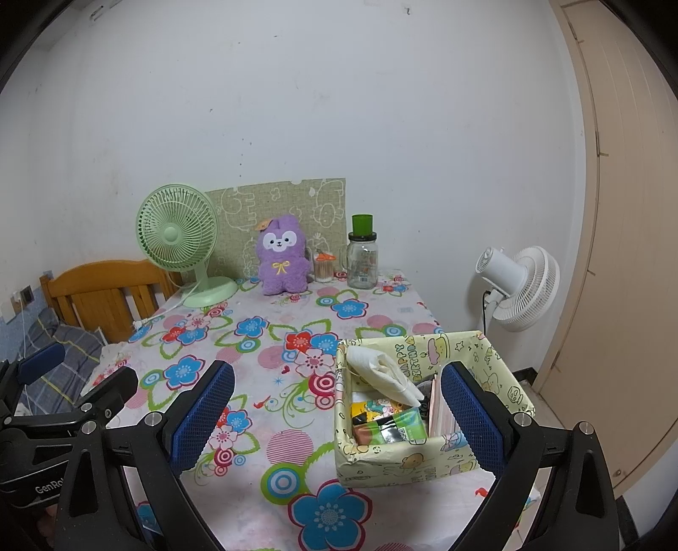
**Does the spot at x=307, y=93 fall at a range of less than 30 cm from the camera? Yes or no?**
no

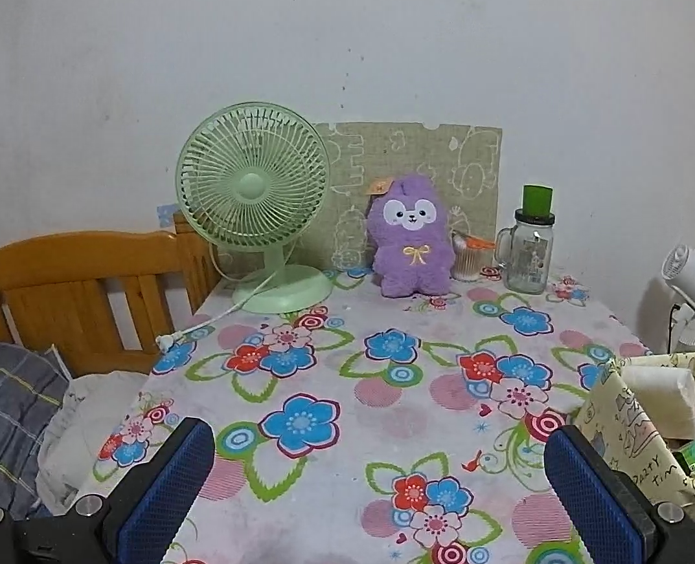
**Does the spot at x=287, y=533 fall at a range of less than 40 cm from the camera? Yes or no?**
yes

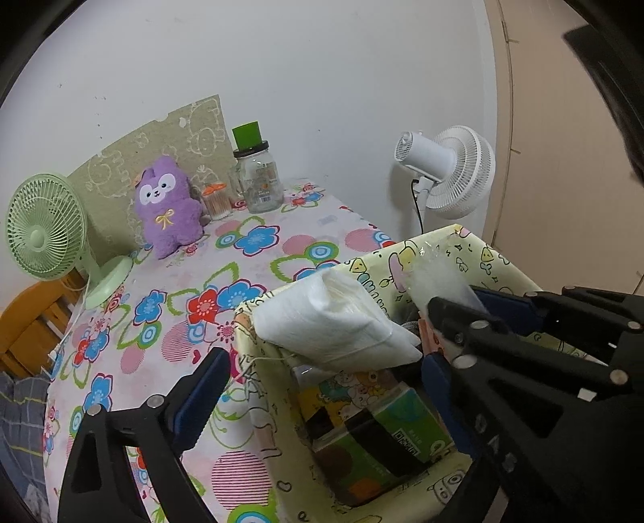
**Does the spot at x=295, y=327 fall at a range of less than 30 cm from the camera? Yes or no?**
yes

